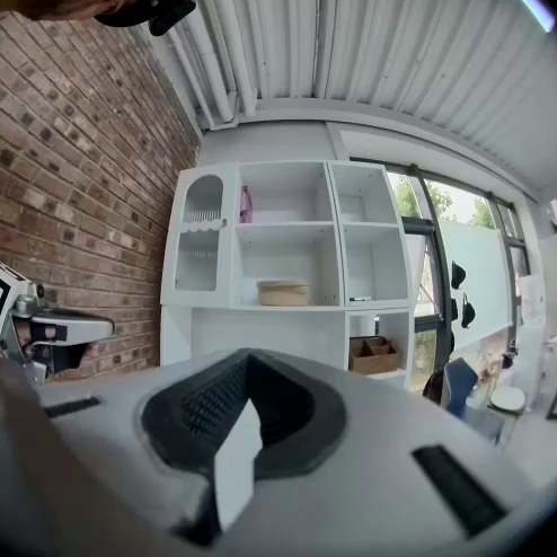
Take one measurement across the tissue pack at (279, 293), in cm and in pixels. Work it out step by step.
True size: about 20.1 cm
Edge pixels: (257, 293), (309, 293)
Size in the image = 309 - 257 = 52 px
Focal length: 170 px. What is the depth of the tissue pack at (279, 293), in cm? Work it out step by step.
Distance = focal length * true size / size in the image = 170 * 20.1 / 52 = 65.7 cm
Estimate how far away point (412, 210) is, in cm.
132.1
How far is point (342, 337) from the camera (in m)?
0.553
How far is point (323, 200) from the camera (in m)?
0.733
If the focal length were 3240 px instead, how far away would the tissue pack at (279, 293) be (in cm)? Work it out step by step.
Distance = focal length * true size / size in the image = 3240 * 20.1 / 52 = 1252.4 cm
